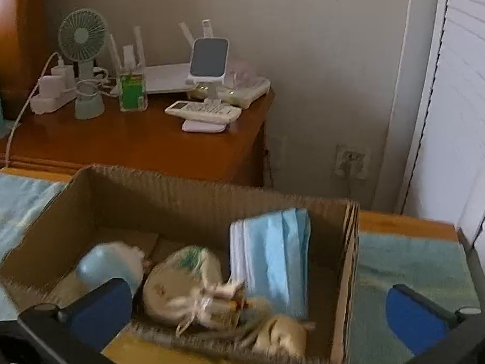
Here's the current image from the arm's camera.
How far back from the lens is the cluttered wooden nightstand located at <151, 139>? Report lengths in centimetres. 63.6 centimetres
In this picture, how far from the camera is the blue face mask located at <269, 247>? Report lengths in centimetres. 27.3 centimetres
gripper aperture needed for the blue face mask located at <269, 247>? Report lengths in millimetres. 53 millimetres
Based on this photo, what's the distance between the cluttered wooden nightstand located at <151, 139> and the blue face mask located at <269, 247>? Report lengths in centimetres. 42.8 centimetres
